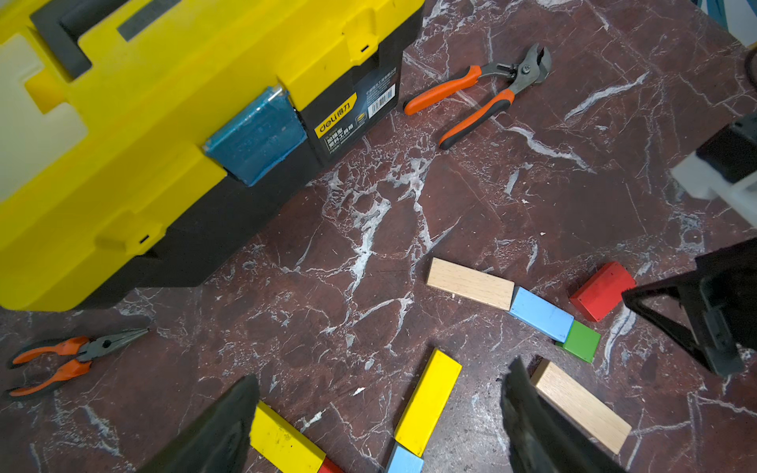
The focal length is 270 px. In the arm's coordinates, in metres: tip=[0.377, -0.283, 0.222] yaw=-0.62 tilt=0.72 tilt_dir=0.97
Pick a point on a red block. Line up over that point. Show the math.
Red block: at (595, 299)
Spot straight below the gripper: (382, 332)
Gap right in the image ≈ 0.225 m
Gap up in the image ≈ 0.032 m
Image right, in the arm's axes = (cos(yaw), sin(yaw)) = (cos(-0.62), sin(-0.62)) = (0.814, -0.581)
Image up, in the arm's axes = (-sin(yaw), cos(yaw)) = (0.581, 0.814)
Move = gap right × image right + gap up × image up = 0.225 × (0.814, -0.581) + 0.032 × (0.581, 0.814) = (0.202, -0.105) m
Goal = tip + move = (0.377, -0.283) + (0.202, -0.105) = (0.579, -0.388) m
Length of the move = √(0.202² + (-0.105)²) = 0.228 m
Lined up already (within 0.02 m)? 0.228 ≥ 0.02, so no
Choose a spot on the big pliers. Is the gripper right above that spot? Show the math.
Big pliers: at (529, 73)
Spot straight below the gripper: (382, 332)
Gap right in the image ≈ 0.190 m
Gap up in the image ≈ 0.295 m
Image right, in the arm's axes = (cos(yaw), sin(yaw)) = (cos(-0.62), sin(-0.62)) = (0.814, -0.581)
Image up, in the arm's axes = (-sin(yaw), cos(yaw)) = (0.581, 0.814)
Move = gap right × image right + gap up × image up = 0.190 × (0.814, -0.581) + 0.295 × (0.581, 0.814) = (0.326, 0.130) m
Goal = tip + move = (0.377, -0.283) + (0.326, 0.130) = (0.703, -0.153) m
Length of the move = √(0.326² + 0.130²) = 0.351 m
Lined up (within 0.02 m)? 0.351 ≥ 0.02, so no
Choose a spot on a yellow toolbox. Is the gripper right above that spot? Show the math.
Yellow toolbox: at (148, 164)
Spot straight below the gripper: (382, 332)
Gap right in the image ≈ -0.141 m
Gap up in the image ≈ 0.105 m
Image right, in the arm's axes = (cos(yaw), sin(yaw)) = (cos(-0.62), sin(-0.62)) = (0.814, -0.581)
Image up, in the arm's axes = (-sin(yaw), cos(yaw)) = (0.581, 0.814)
Move = gap right × image right + gap up × image up = -0.141 × (0.814, -0.581) + 0.105 × (0.581, 0.814) = (-0.054, 0.167) m
Goal = tip + move = (0.377, -0.283) + (-0.054, 0.167) = (0.323, -0.116) m
Length of the move = √((-0.054)² + 0.167²) = 0.176 m
Lined up (within 0.02 m)? 0.176 ≥ 0.02, so no
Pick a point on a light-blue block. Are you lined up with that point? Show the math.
Light-blue block: at (532, 309)
Spot straight below the gripper: (382, 332)
Gap right in the image ≈ 0.158 m
Gap up in the image ≈ 0.023 m
Image right, in the arm's axes = (cos(yaw), sin(yaw)) = (cos(-0.62), sin(-0.62)) = (0.814, -0.581)
Image up, in the arm's axes = (-sin(yaw), cos(yaw)) = (0.581, 0.814)
Move = gap right × image right + gap up × image up = 0.158 × (0.814, -0.581) + 0.023 × (0.581, 0.814) = (0.142, -0.073) m
Goal = tip + move = (0.377, -0.283) + (0.142, -0.073) = (0.519, -0.356) m
Length of the move = √(0.142² + (-0.073)²) = 0.160 m
Lined up (within 0.02 m)? 0.160 ≥ 0.02, so no
